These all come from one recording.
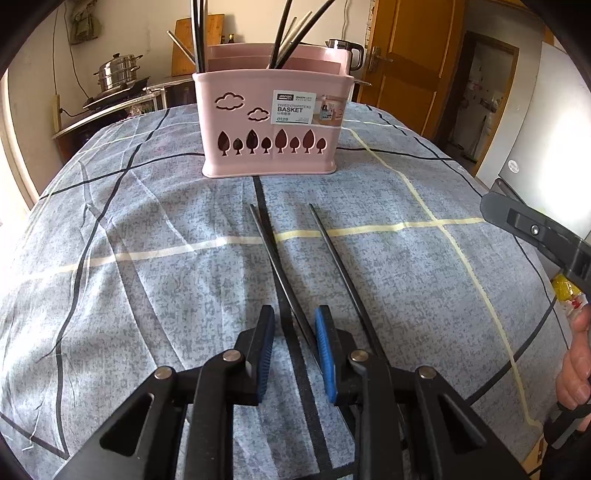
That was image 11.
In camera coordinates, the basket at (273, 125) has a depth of 186 millimeters.
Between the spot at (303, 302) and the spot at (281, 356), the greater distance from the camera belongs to the spot at (303, 302).
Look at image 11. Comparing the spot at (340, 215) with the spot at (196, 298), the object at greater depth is the spot at (340, 215).
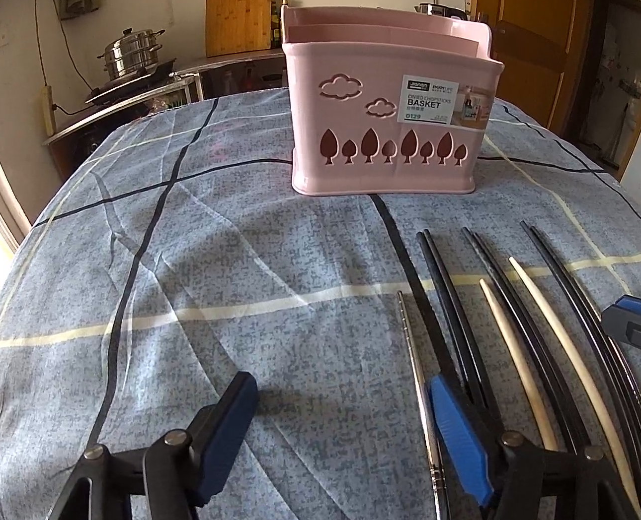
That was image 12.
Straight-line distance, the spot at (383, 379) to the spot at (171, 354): 97 millimeters.
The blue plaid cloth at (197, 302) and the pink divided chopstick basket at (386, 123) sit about 159 millimeters from each other.
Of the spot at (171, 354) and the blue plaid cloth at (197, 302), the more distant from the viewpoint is the blue plaid cloth at (197, 302).
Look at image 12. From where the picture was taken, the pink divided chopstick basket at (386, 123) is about 185 millimeters away.
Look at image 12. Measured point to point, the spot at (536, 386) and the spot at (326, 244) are 133 millimeters apart.
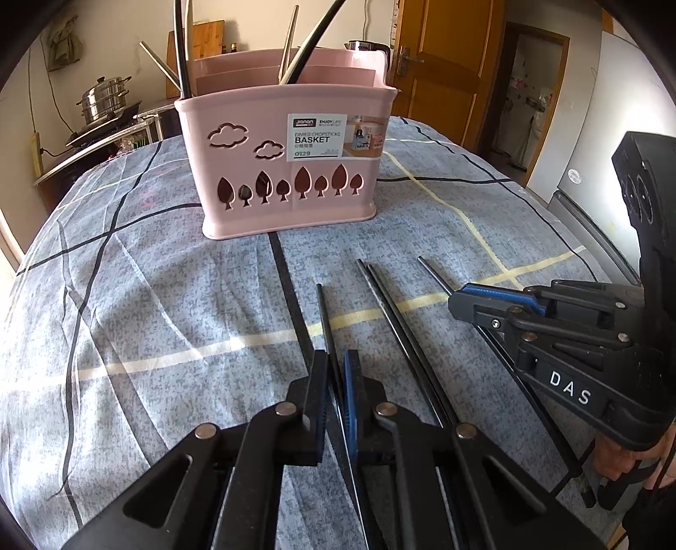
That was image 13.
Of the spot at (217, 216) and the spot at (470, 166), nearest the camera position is the spot at (217, 216).
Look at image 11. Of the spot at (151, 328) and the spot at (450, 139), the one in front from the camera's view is the spot at (151, 328).
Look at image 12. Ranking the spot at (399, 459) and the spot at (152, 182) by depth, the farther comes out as the spot at (152, 182).
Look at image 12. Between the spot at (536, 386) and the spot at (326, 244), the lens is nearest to the spot at (536, 386).
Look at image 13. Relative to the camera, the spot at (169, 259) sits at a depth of 159 millimeters.
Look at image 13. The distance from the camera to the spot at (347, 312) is 146 millimeters.
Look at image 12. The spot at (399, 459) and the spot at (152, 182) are 285 millimeters apart.
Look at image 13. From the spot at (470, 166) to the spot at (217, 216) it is 363 millimeters.
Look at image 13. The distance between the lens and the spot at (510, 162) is 2662 millimeters.
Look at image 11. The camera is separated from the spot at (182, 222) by 165 millimeters.
